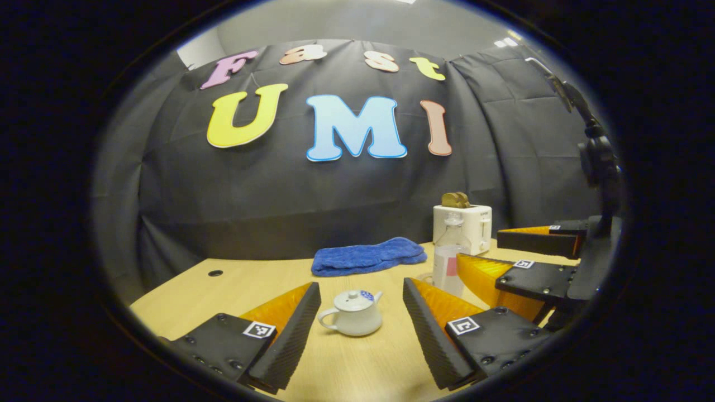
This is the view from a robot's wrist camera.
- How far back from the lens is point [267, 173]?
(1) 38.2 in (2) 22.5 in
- 2
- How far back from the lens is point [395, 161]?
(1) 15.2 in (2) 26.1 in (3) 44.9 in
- 2
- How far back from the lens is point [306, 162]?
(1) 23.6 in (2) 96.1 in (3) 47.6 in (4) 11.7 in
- 1
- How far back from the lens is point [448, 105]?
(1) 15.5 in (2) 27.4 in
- 2
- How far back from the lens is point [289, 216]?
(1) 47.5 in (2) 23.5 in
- 2
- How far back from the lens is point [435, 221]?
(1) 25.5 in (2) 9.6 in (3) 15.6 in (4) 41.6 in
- 1
